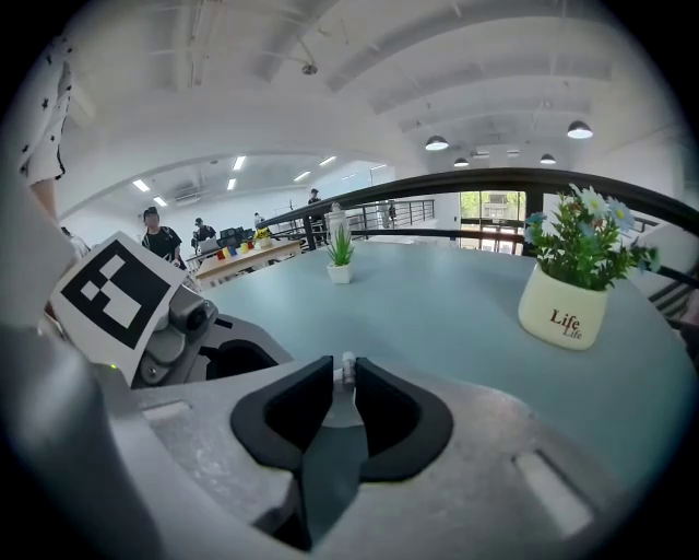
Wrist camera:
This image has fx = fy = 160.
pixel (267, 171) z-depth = 470.6 centimeters.
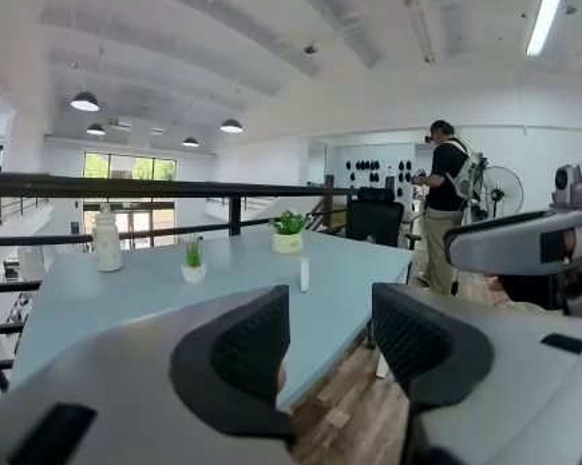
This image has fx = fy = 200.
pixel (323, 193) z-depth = 171.3 centimeters.
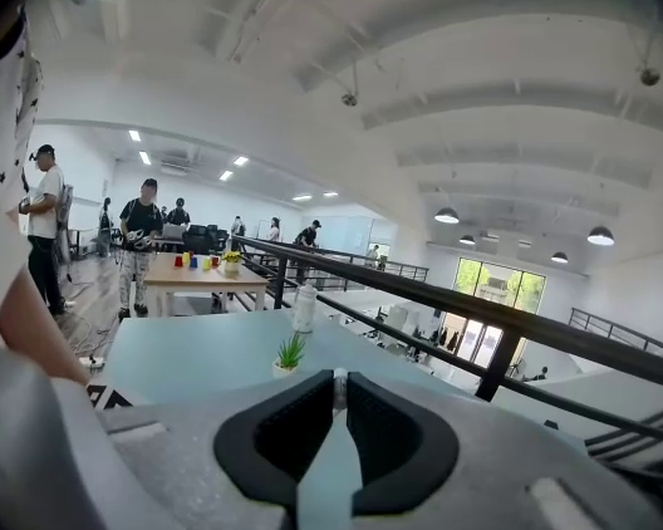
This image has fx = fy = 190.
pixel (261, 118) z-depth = 239.2 centimeters.
